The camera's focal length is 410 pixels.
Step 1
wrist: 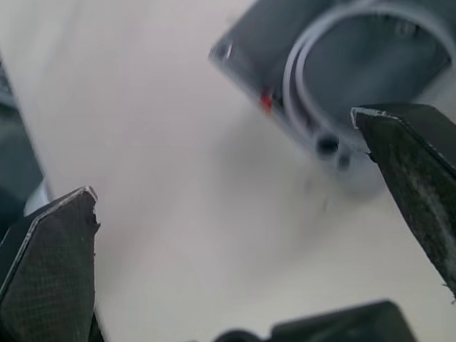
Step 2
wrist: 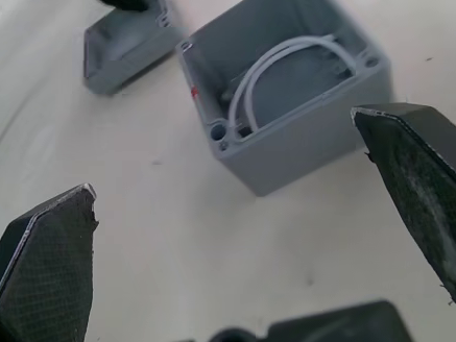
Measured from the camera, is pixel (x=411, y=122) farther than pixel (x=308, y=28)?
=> no
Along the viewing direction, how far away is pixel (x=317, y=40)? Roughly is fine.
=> roughly 186 millimeters
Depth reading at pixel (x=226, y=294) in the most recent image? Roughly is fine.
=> roughly 169 millimeters
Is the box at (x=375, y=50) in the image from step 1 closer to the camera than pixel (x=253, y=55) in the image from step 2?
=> yes
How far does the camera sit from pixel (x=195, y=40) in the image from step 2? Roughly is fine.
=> roughly 189 millimeters
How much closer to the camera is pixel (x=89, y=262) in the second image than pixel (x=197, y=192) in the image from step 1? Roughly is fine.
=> 95 millimeters
